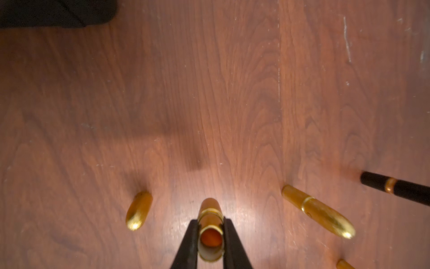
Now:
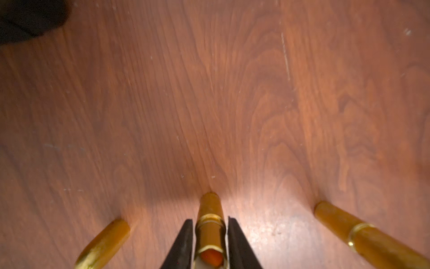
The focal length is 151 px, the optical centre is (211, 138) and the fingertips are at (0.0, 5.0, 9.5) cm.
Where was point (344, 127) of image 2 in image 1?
[306, 138]
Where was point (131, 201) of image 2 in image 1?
[156, 177]
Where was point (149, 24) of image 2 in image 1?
[186, 39]
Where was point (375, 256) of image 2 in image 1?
[314, 212]
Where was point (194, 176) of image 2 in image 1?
[207, 162]
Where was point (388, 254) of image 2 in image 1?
[320, 211]
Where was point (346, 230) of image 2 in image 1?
[301, 201]
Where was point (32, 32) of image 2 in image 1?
[82, 21]
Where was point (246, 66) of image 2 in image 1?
[253, 86]
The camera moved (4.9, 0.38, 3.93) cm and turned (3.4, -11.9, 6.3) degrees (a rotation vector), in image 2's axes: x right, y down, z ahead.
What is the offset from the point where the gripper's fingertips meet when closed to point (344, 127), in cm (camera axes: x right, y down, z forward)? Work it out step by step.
Match in image 1: (306, 138)
Lens distortion: small
Without the rotation = (306, 138) rotated by (-3.4, 11.9, -6.3) degrees = (357, 134)
Parallax in x = 357 - 344 = 13 px
Pixels from centre = 357 - 211 = 146 px
Depth = (focal length * move right - pixels from centre * move ahead) / parallax = (151 * 4.9 - 146 * 3.93) / 13 = (739.9 - 573.78) / 13 = 166.12 / 13 = 12.8 cm
Right of the camera = (x - centre x) * depth / focal length = (344 - 211) * 12.8 / 151 = 11.3 cm
Down from the camera = (y - centre y) * depth / focal length = (127 - 138) * 12.8 / 151 = -0.9 cm
From the fingertips = (right, down, depth) - fingertips = (11.3, -0.9, 12.8) - (0.0, 5.0, 9.5) = (11.3, -5.9, 3.3) cm
Would the fingertips close on that exact spot? no
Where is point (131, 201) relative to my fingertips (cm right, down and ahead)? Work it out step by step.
Match in image 1: (156, 177)
Lens distortion: small
Without the rotation = (156, 177) rotated by (-3.4, 11.9, -6.3) degrees = (194, 189)
Parallax in x = 194 - 131 = 63 px
Pixels from centre = 194 - 211 = -17 px
Depth = (focal length * move right - pixels from centre * move ahead) / parallax = (151 * 4.9 - (-17) * 3.93) / 63 = (739.9 - (-66.81)) / 63 = 806.71 / 63 = 12.8 cm
Right of the camera ≈ -6.8 cm
Down from the camera ≈ 5.0 cm
From the fingertips = (right, down, depth) - fingertips = (-6.8, 5.0, 12.8) - (0.0, 5.0, 9.5) = (-6.8, 0.0, 3.3) cm
Would the fingertips close on that exact spot? no
